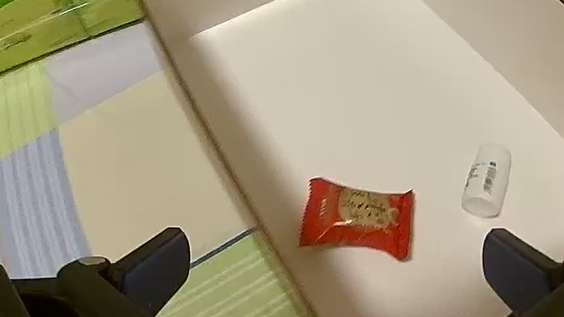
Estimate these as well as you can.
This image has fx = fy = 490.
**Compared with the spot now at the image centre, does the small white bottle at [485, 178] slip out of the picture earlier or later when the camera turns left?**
Earlier

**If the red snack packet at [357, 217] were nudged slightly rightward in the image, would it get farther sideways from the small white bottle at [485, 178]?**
No

